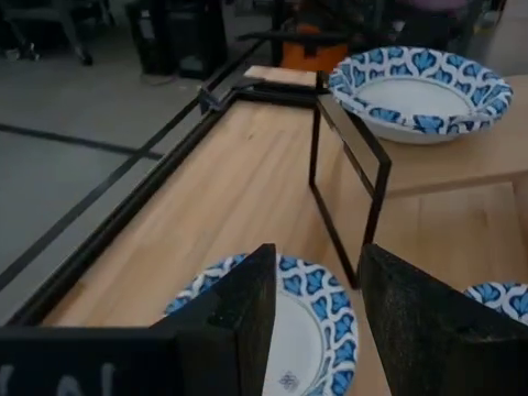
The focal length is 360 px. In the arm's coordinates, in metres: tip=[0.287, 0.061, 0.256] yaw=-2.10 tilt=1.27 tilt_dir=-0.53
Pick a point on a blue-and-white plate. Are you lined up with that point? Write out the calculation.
Blue-and-white plate: pixel (427, 97)
Where the gripper would land if lowered vertically: below the picture
Gap right in the picture ≈ 0.151 m
Gap up in the picture ≈ 0.341 m
Picture right, in the arm's axes = (cos(yaw), sin(yaw)) = (cos(-2.10), sin(-2.10)) = (-0.505, -0.863)
Picture up, in the arm's axes = (-sin(yaw), cos(yaw)) = (0.863, -0.505)
Move = gap right * picture right + gap up * picture up = 0.151 * (-0.505, -0.863) + 0.341 * (0.863, -0.505) = (0.218, -0.303) m
Target = tip + move = (0.287, 0.061) + (0.218, -0.303) = (0.505, -0.242) m
Length of the move = sqrt(0.218^2 + (-0.303)^2) = 0.373 m
Lined up (within 0.02 m)? 0.373 >= 0.02, so no
